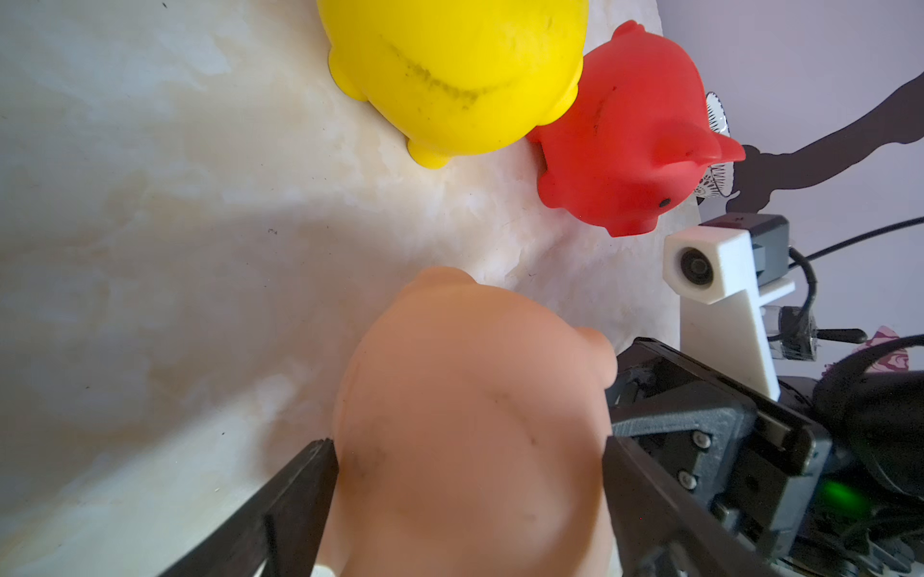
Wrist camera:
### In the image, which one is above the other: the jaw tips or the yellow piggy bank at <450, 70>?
the yellow piggy bank at <450, 70>

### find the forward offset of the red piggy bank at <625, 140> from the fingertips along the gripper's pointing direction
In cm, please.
roughly 13.9 cm

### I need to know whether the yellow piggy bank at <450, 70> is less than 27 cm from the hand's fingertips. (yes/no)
yes

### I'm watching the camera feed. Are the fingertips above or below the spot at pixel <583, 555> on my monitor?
above

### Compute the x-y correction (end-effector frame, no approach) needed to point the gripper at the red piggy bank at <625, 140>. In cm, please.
9.3 cm right, then 7.0 cm up

